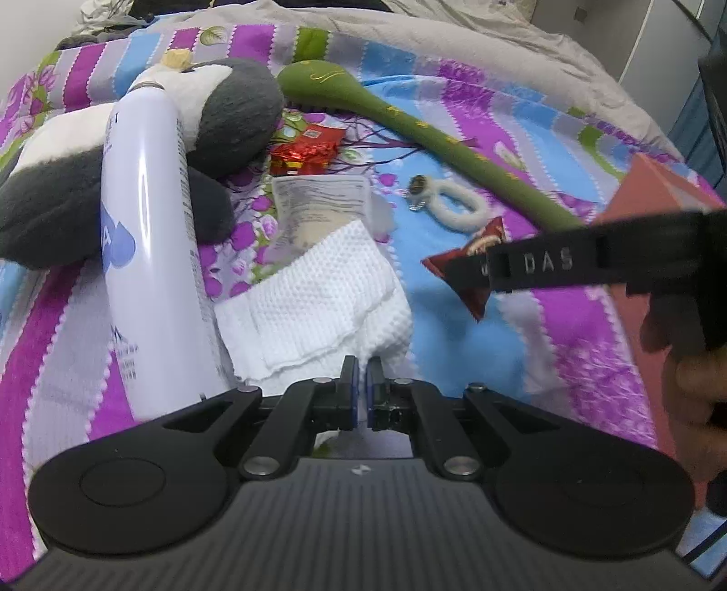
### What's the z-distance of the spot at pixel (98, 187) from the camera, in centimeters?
16.9 centimeters.

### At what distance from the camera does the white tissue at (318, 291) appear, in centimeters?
17.6 centimeters.

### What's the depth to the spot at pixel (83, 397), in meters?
0.152 meters.

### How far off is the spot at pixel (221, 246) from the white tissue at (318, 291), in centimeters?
11.5 centimeters.

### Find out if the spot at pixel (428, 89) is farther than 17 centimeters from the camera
Yes.

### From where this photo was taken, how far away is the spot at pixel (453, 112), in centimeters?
41.0 centimeters.

